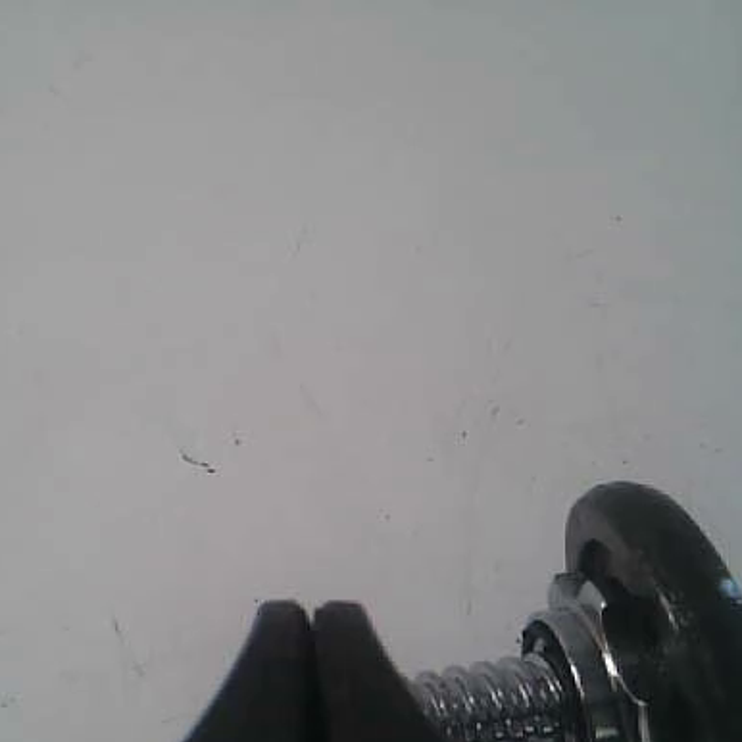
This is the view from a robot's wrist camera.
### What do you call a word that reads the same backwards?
It is called a palindrome, such as "level".

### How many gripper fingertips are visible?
Two dark gripper fingertips are visible at the bottom edge.

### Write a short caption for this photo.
A robot gripper hovers over a scuffed pale surface beside a threaded metal bar with a dark rounded piece.

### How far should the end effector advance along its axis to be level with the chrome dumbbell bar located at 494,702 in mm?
64 mm

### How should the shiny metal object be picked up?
Grip it firmly around the bar and lift slowly, since it may be heavy and the smooth metal could slip.

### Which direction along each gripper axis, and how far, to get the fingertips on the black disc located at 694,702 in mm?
71 mm to the right; 37 mm down; 43 mm forward

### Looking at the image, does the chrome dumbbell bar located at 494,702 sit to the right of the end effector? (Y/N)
Y

